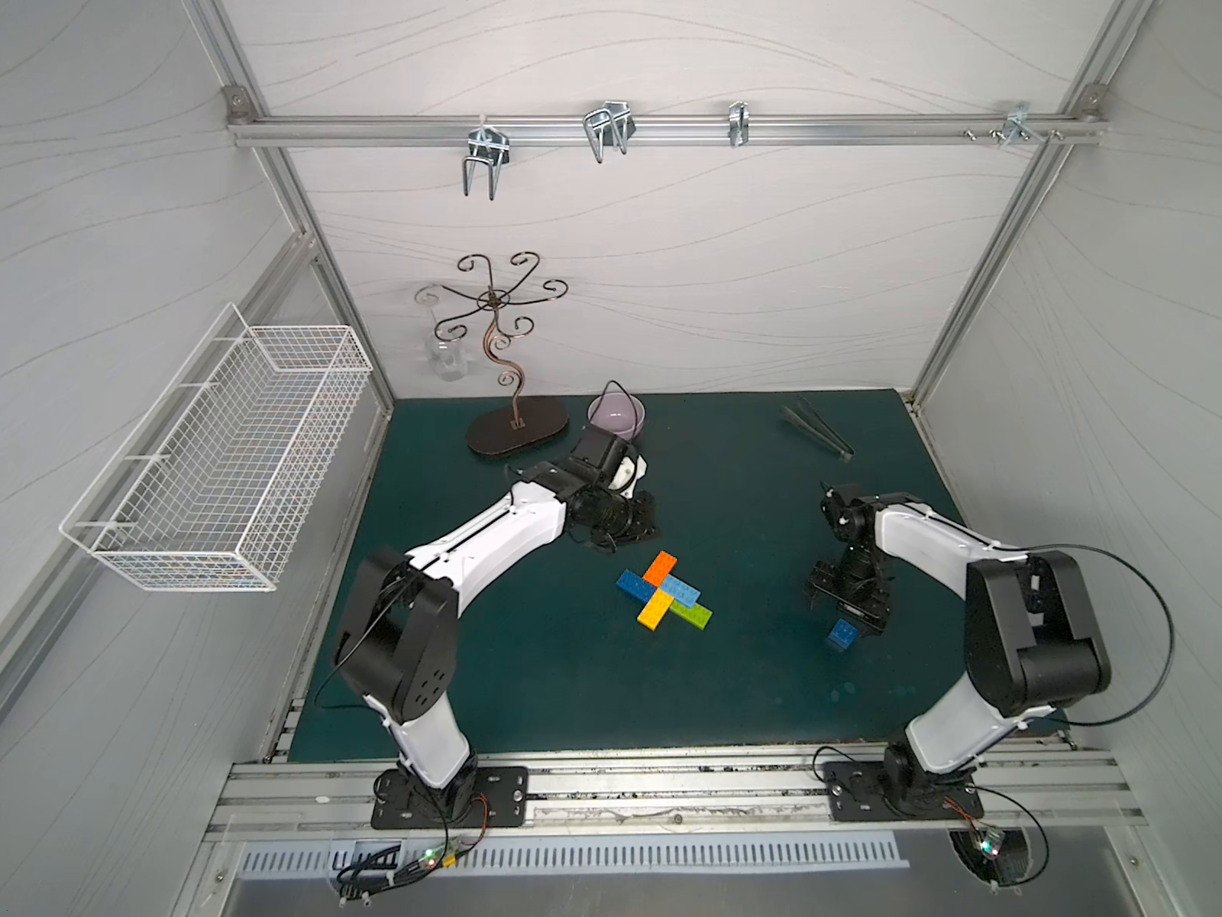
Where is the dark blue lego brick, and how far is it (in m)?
(628, 581), 0.944 m
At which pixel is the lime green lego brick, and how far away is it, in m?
(699, 617), 0.910 m
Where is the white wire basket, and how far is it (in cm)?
(276, 409), 77.7 cm
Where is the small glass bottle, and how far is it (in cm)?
(448, 358), 99.6 cm
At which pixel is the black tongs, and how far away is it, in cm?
(831, 439), 115.4 cm
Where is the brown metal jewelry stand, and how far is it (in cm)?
(498, 435), 114.3 cm
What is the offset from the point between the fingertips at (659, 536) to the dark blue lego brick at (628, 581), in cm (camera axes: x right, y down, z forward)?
-4.8, 8.8, 7.9
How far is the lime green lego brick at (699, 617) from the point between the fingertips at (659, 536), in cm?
16.2
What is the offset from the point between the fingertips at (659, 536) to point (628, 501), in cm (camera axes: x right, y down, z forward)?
-4.8, -6.0, -7.1
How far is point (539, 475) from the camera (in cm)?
65.1
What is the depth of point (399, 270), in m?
1.000
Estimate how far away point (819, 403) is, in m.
1.234
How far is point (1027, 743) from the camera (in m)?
0.815
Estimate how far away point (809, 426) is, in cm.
117.3
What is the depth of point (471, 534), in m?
0.538
